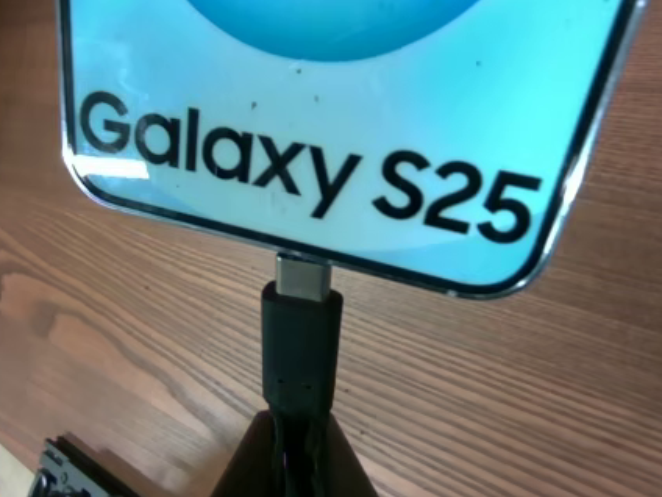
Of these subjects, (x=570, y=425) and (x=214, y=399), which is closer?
(x=570, y=425)

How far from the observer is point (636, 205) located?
0.304 m

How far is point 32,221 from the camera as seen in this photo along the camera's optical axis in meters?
0.595

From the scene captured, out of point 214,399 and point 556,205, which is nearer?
point 556,205

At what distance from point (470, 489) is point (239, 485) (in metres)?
0.304

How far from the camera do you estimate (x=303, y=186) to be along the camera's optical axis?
0.065 metres

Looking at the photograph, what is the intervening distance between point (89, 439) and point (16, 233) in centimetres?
28.4

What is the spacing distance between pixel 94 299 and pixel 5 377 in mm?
184

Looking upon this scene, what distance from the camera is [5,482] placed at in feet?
6.121

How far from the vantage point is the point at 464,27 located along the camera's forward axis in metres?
0.056

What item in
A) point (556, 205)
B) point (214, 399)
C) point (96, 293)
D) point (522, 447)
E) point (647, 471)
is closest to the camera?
point (556, 205)

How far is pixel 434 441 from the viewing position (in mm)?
339

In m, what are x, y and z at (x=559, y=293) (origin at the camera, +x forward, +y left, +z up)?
(0.316, -0.138, -0.027)

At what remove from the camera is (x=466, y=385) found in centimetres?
33.4

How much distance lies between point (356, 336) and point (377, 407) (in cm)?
5.1

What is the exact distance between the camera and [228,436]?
1.368 ft

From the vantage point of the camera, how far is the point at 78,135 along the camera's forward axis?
0.071m

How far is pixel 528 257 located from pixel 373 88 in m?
0.027

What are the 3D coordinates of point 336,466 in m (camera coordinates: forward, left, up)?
(0.070, -0.001, -0.030)

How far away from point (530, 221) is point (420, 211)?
1.2cm

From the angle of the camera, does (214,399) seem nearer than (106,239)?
Yes

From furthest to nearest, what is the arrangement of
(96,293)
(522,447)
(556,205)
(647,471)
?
1. (96,293)
2. (522,447)
3. (647,471)
4. (556,205)

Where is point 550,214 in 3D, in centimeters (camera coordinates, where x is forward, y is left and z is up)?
(5.8, -2.4, 0.4)
